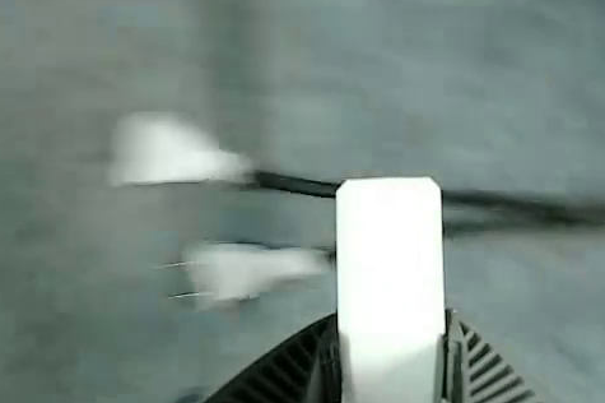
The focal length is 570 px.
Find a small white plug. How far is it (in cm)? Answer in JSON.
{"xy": [159, 148], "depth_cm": 19.9}
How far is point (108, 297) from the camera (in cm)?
22.3
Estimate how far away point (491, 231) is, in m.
0.20
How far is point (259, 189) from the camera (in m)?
0.20
